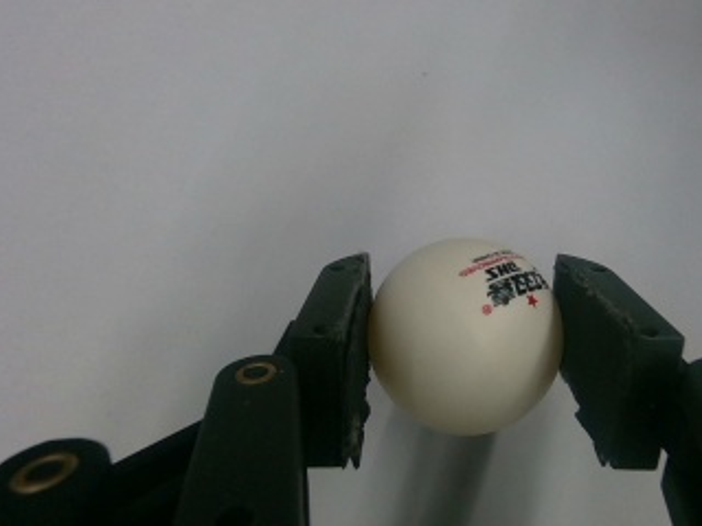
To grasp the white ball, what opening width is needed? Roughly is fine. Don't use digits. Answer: three centimetres
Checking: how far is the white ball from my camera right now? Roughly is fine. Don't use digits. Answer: seven centimetres
